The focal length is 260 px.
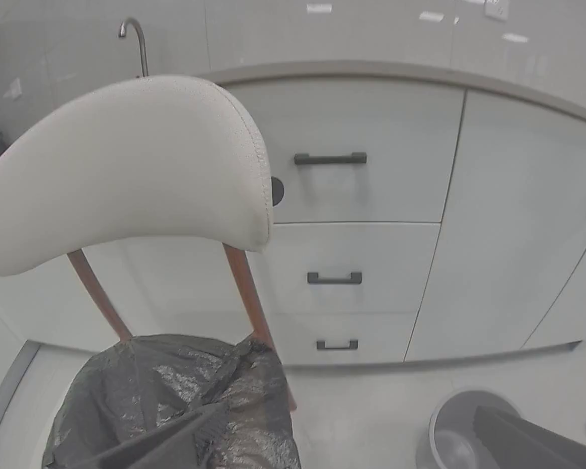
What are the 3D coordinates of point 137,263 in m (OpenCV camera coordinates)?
(-0.335, 0.051, 0.536)

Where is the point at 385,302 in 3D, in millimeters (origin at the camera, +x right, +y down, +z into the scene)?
(193, 140, 514)

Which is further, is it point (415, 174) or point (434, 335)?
point (434, 335)

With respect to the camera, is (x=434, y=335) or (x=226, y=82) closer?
(x=226, y=82)

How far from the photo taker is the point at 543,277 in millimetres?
419

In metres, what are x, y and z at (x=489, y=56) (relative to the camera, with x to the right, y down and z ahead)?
(0.242, -0.255, 0.258)

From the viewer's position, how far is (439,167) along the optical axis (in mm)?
358

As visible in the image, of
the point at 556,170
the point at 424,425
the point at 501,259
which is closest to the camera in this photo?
the point at 556,170

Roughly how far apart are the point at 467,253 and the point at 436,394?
1.640ft

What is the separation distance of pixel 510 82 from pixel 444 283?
38.4 centimetres

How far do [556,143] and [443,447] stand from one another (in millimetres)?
760

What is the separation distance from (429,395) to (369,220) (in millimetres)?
608

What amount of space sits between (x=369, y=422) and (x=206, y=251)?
61.9cm

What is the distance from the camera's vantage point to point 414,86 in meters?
0.309

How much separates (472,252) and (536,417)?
25.44 inches

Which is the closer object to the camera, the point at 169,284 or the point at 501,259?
the point at 501,259

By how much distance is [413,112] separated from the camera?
0.327m

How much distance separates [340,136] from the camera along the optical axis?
1.191 ft

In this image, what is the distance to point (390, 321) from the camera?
0.543m

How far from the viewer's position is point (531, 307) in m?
0.468

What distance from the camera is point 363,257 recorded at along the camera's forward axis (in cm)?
46.1

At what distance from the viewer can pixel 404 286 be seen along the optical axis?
19.14 inches

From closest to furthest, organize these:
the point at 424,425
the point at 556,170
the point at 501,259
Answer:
the point at 556,170 → the point at 501,259 → the point at 424,425
